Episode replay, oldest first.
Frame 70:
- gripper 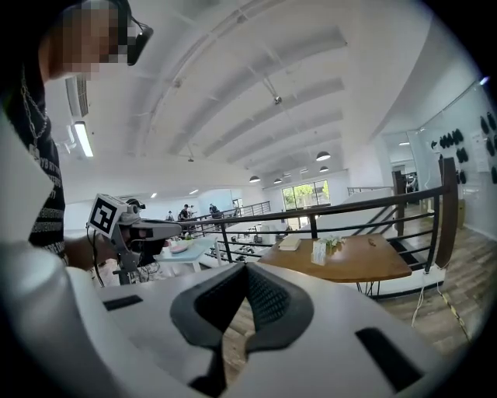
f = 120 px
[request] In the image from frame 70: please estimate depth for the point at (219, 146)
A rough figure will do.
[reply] 4.4m.
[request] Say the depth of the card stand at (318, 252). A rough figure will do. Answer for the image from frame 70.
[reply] 0.7m.
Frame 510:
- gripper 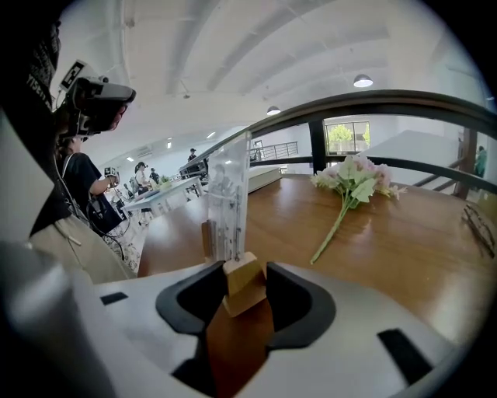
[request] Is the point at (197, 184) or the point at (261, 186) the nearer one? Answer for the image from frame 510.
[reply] The point at (261, 186).
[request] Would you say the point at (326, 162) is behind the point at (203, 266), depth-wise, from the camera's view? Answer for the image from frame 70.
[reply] Yes.
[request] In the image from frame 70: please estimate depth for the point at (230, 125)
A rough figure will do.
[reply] 3.5m.
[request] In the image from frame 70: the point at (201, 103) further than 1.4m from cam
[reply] Yes.
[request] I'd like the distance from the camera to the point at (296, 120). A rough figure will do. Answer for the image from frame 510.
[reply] 0.4m.
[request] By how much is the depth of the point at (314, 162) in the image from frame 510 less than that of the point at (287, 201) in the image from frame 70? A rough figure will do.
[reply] 6.1m.
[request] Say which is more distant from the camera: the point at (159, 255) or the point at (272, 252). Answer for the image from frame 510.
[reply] The point at (159, 255).
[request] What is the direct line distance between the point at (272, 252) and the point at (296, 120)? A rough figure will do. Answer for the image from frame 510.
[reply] 0.5m.
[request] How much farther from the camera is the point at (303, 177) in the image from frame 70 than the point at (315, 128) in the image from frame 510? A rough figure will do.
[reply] 5.9m.
